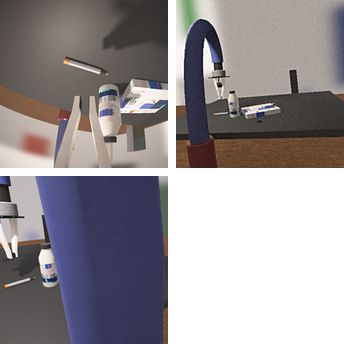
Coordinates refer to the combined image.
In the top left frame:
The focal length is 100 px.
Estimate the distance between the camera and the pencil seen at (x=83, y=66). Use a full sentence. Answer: The camera sees the pencil seen at (x=83, y=66) at a depth of 7.9 inches.
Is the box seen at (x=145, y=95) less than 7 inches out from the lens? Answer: no
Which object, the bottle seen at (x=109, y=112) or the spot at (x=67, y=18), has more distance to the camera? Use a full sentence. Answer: Measured from the camera, the farther of the bottle seen at (x=109, y=112) and the spot at (x=67, y=18) is the bottle seen at (x=109, y=112).
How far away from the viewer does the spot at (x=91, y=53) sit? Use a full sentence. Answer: The camera sees the spot at (x=91, y=53) at a depth of 7.3 inches.
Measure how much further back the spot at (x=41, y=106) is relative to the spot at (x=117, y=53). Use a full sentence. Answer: The depth of the spot at (x=41, y=106) exceeds that of the spot at (x=117, y=53) by 92.9 inches.
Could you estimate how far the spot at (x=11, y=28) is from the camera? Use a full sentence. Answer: The spot at (x=11, y=28) sits 5.7 inches from the camera.
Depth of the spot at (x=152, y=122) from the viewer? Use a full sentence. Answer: The camera sees the spot at (x=152, y=122) at a depth of 21.1 inches.
